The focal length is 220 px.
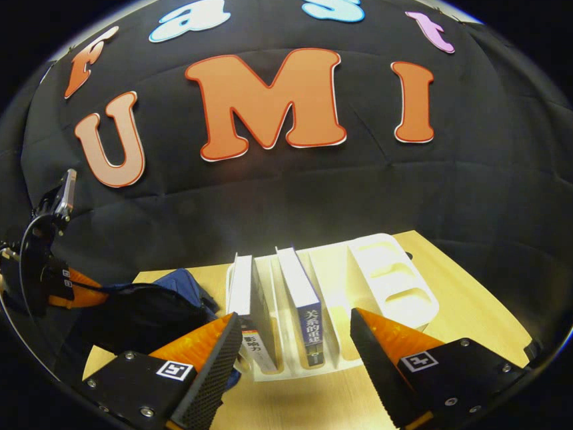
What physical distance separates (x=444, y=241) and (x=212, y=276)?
3.008 ft

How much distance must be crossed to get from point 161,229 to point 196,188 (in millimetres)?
215

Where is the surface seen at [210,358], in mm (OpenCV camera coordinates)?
(-39, 83, 81)

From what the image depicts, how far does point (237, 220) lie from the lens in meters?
0.612

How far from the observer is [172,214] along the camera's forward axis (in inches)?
23.05

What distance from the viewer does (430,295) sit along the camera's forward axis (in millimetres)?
282

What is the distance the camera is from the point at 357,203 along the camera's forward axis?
2.064 feet

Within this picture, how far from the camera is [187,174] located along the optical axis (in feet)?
1.710

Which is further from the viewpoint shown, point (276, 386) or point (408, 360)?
point (276, 386)

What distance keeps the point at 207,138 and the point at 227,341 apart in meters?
0.496

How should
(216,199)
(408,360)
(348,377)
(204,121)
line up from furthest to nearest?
1. (216,199)
2. (204,121)
3. (348,377)
4. (408,360)

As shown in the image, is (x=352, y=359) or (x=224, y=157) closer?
(x=352, y=359)

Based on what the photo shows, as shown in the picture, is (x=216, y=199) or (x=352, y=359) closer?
(x=352, y=359)

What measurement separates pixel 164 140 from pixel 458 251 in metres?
1.164

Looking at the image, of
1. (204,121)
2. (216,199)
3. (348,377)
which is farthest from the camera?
(216,199)

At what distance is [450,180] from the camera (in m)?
0.612

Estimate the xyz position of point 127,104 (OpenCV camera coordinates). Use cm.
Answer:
(-41.6, -34.0, 37.1)

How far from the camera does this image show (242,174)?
1.768 ft

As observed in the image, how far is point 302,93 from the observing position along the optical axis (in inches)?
17.04

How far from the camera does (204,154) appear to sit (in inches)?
19.23

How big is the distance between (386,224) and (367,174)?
221 mm

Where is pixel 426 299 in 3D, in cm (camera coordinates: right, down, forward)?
(24.1, 16.1, 28.3)

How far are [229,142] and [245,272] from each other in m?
0.353
